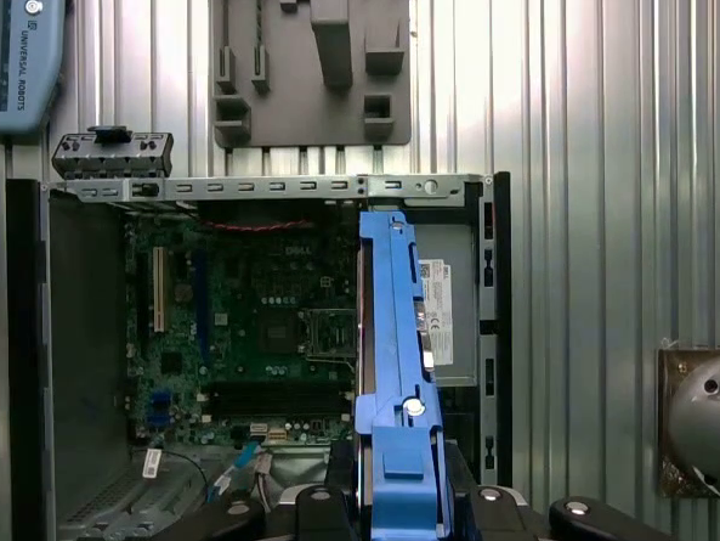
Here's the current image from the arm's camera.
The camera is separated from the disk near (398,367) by 6 inches.
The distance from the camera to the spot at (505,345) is 13 inches.
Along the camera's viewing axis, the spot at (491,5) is 20 inches out.
